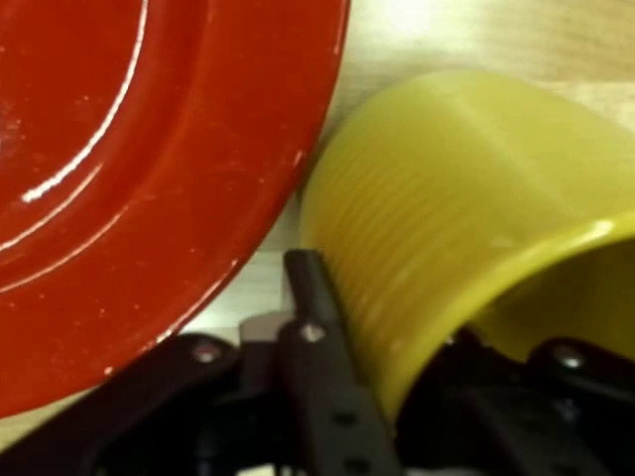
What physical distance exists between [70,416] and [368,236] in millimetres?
69

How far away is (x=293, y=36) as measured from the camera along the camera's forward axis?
0.189 meters

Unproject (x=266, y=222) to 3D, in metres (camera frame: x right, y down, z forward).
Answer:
(-0.014, -0.004, 0.202)

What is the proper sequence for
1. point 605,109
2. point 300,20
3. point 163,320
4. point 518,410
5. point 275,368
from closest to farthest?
1. point 518,410
2. point 275,368
3. point 300,20
4. point 163,320
5. point 605,109

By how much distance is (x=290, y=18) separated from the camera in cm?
18.7

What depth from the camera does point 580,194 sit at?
11.9cm

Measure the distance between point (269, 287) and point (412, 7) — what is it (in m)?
0.095

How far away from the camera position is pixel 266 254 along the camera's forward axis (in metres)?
0.233

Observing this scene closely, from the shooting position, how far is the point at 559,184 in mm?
124

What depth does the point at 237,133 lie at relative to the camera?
0.196 m

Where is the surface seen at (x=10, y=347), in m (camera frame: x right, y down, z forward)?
(-0.091, 0.033, 0.206)

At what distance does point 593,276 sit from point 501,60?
0.220 feet

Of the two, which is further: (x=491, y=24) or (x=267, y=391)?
(x=491, y=24)

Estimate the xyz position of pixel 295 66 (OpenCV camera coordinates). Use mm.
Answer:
(-6, -45, 191)

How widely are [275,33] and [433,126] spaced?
54mm

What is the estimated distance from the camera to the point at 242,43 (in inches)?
7.46

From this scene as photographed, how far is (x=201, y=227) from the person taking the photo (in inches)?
7.99

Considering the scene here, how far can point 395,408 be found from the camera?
120mm

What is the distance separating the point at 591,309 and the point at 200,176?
108mm

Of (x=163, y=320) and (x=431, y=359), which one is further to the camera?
(x=163, y=320)

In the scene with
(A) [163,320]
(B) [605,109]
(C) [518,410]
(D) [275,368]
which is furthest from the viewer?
(B) [605,109]
